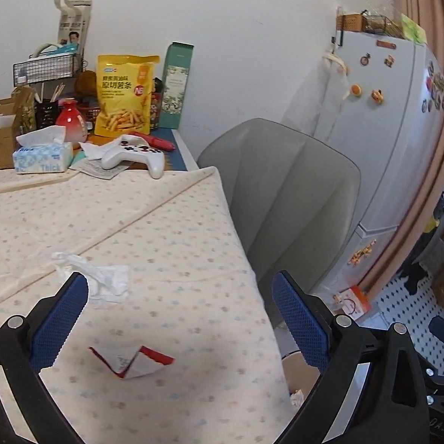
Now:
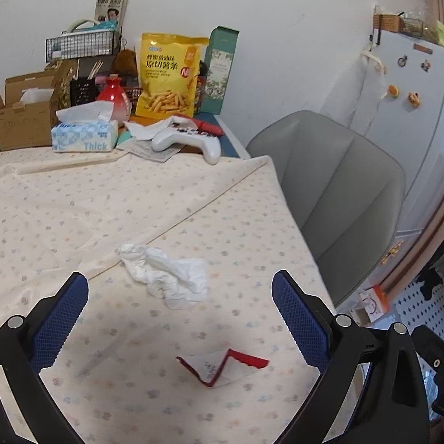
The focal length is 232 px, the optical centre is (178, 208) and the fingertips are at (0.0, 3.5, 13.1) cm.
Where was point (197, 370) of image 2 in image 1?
[109, 361]
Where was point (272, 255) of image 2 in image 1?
[200, 262]
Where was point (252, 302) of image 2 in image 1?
[172, 305]
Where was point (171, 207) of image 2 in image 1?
[106, 220]
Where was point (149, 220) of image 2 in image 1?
[86, 233]
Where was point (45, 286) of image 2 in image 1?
out of view
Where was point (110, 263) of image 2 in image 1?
[48, 269]
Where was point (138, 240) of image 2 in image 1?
[72, 250]
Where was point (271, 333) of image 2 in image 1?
[188, 334]
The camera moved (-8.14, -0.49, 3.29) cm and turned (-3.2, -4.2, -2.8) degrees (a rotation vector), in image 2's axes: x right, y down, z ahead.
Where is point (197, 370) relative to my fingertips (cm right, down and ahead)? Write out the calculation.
In image 1: (109, 361)
Lens distortion: too large to triangulate
Depth by eye ≈ 18.0 cm
Right of the camera ≈ 1.8 cm
Down from the camera ≈ 15.3 cm
Offset = (right, down, depth) - fingertips = (1.8, 15.3, 18.0) - (0.0, 3.5, 13.1) = (1.8, 11.8, 4.9) cm
Between the fingers? no
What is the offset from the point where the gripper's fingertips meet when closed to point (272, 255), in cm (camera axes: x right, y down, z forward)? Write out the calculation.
In image 1: (200, 262)
Lens distortion: too large to triangulate
Depth by eye ≈ 31.0 cm
Right of the camera ≈ 13.6 cm
Down from the camera ≈ 6.8 cm
Offset = (right, down, depth) - fingertips = (13.6, 6.8, 31.0) - (0.0, 3.5, 13.1) = (13.6, 3.3, 17.9) cm
Between the fingers? no
